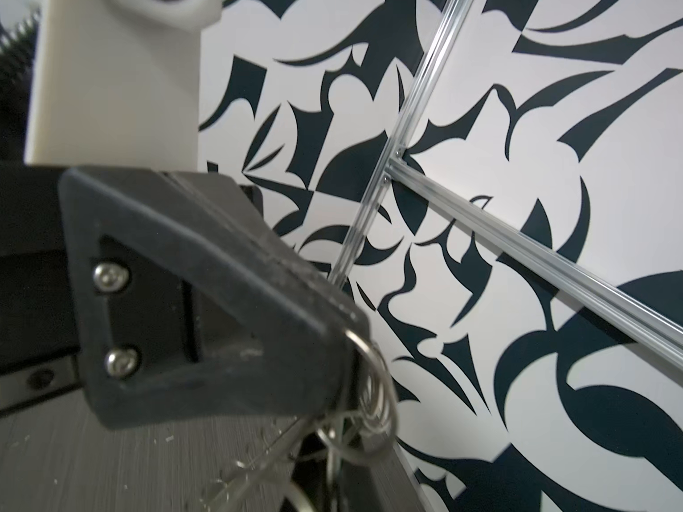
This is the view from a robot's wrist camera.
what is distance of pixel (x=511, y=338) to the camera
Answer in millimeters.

Roughly 455 millimeters.

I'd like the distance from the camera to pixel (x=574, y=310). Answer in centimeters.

Roughly 39.4 centimeters.

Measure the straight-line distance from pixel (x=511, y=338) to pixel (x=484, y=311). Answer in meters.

Roughly 0.053 meters.

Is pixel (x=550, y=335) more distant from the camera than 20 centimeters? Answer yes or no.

Yes.

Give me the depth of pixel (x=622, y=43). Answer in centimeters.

Roughly 37.9 centimeters.

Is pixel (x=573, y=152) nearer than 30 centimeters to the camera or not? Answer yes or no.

No.

